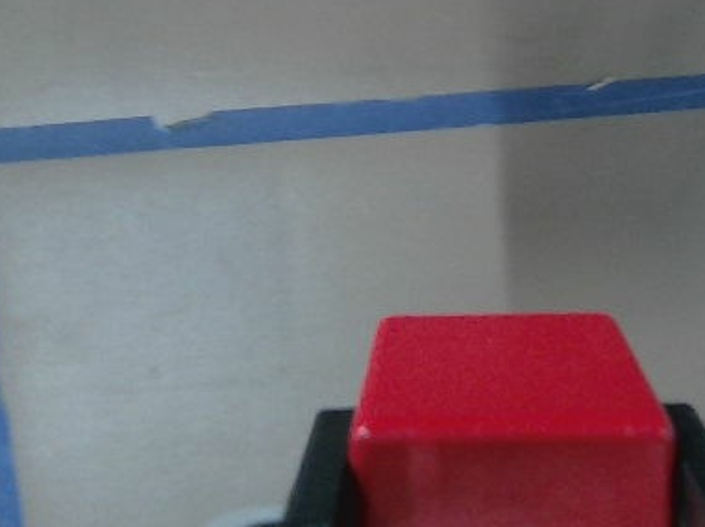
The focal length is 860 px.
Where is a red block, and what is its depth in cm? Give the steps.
Location: (511, 448)
Endpoints: (350, 450), (672, 450)
Apparent size = 672 - 350 = 322 px
True size ~ 5.1 cm
Distance = focal length * true size / apparent size = 860 * 5.1 / 322 = 13.6 cm
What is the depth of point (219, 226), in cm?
24.6
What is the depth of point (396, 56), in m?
0.241
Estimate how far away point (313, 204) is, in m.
0.246
